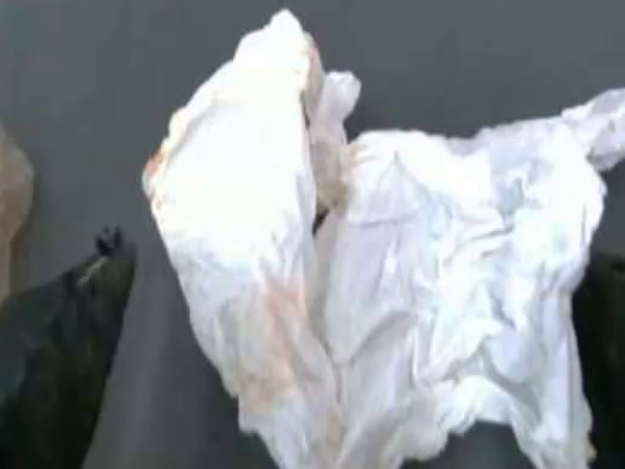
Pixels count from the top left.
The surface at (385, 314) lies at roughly 10.5 cm from the camera.
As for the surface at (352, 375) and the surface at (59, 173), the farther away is the surface at (59, 173).
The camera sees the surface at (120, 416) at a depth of 11.2 cm.
